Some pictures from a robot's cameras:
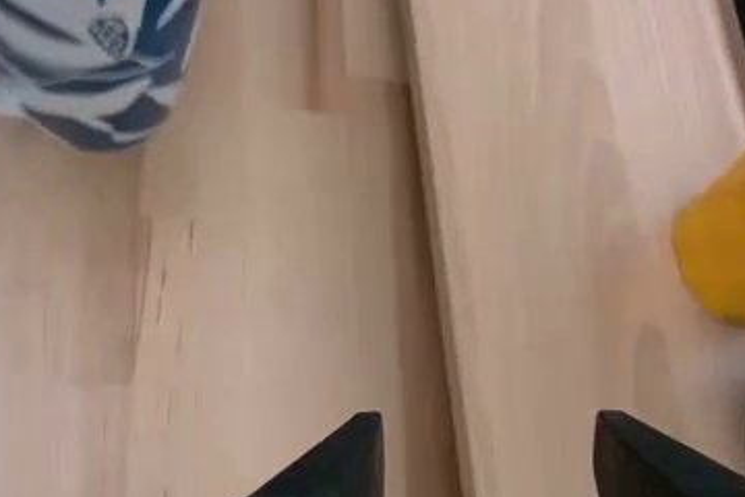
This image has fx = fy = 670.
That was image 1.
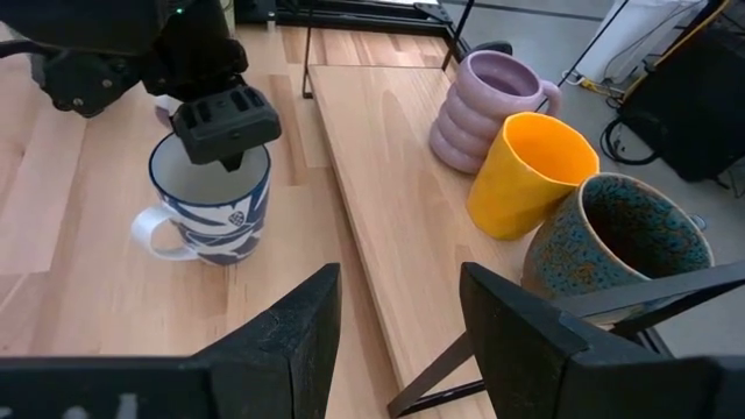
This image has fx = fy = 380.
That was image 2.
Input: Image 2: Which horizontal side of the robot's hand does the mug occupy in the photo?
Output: left
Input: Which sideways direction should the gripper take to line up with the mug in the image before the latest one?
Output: left
